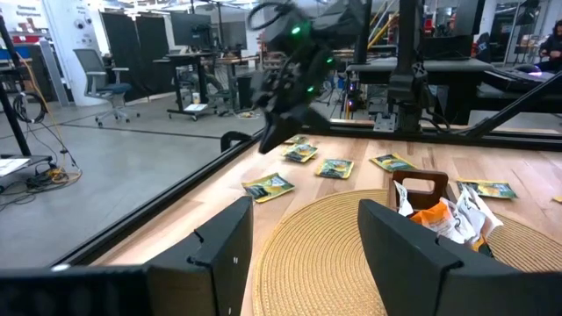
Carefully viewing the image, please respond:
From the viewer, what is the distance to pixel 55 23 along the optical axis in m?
3.533

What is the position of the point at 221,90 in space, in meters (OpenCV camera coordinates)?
(-0.875, -0.993, 4.021)

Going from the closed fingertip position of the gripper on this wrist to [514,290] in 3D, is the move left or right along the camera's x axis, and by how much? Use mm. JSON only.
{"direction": "right", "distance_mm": 26}

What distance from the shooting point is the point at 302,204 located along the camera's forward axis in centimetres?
42.3

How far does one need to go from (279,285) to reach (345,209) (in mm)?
153

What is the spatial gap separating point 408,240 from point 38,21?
498.1cm

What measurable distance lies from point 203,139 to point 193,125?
474 mm

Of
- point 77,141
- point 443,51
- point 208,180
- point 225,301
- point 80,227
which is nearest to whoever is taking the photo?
point 225,301

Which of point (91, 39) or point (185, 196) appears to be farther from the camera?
point (91, 39)

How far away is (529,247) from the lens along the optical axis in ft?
1.040

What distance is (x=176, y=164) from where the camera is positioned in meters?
2.388

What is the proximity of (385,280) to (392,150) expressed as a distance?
1.751 feet

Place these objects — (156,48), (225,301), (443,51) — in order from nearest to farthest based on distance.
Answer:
(225,301) → (443,51) → (156,48)

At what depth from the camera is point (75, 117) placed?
375.1cm

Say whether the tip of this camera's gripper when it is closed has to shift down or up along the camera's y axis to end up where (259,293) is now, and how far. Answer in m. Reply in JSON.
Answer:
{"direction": "down", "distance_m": 0.113}

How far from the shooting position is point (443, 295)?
0.060m

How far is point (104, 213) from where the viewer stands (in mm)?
1813

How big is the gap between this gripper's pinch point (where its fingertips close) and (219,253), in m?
0.051

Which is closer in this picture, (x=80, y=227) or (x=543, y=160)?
(x=543, y=160)

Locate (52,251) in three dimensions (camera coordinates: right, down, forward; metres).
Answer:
(-1.263, 0.494, 1.535)

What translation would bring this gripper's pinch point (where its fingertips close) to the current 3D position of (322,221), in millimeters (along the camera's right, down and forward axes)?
(42, 61, 267)

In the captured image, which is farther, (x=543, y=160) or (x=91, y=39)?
(x=91, y=39)

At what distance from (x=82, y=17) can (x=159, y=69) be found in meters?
1.075

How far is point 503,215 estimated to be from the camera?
0.377 m

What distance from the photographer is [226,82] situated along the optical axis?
13.635ft

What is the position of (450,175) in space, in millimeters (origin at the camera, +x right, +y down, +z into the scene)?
(288, 24, 487)

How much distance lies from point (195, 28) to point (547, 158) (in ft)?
12.865
